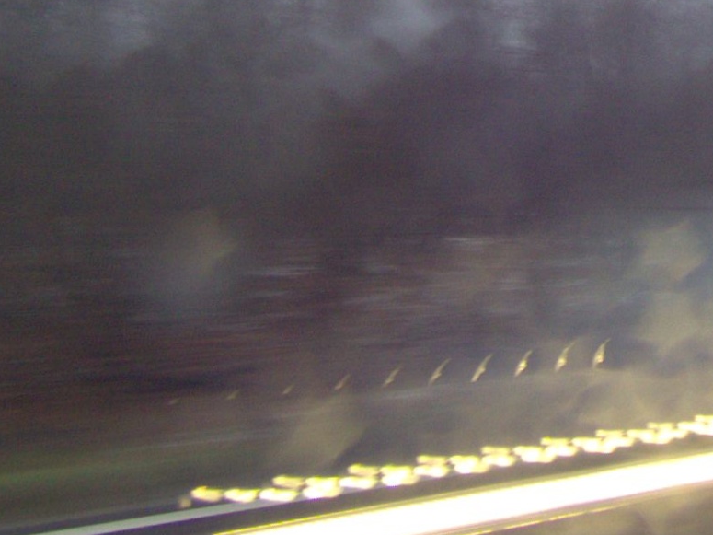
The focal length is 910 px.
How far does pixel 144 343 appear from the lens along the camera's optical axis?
12.8 metres

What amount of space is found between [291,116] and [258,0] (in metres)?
1.38

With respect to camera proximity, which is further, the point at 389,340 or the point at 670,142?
the point at 389,340

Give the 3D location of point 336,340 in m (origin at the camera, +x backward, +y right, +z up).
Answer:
(-16.65, -0.30, -1.22)

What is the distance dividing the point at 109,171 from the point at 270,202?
154 centimetres

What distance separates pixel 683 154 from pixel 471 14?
594cm

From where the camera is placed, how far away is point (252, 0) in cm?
1078

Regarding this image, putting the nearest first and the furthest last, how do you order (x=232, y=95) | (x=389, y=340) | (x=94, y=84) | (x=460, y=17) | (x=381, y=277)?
(x=94, y=84) < (x=232, y=95) < (x=381, y=277) < (x=460, y=17) < (x=389, y=340)

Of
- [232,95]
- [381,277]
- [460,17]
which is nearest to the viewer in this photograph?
[232,95]

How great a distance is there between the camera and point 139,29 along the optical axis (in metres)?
8.50

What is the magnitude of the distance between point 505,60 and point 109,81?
6.40 meters

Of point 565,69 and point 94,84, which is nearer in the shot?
point 94,84

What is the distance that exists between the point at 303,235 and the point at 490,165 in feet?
12.1

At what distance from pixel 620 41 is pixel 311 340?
8.05 meters

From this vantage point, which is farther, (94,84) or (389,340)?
(389,340)

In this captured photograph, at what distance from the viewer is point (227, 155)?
401 inches

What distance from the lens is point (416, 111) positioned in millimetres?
12715

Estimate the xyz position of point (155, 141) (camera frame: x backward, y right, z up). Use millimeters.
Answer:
(-11334, -2289, 1445)

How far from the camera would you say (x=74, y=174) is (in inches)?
377

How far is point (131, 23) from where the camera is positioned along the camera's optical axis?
8.92m

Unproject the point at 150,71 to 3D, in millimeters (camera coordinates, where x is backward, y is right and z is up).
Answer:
(-9005, -1883, 1790)

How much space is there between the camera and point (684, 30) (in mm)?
20120

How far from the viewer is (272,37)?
1020 cm
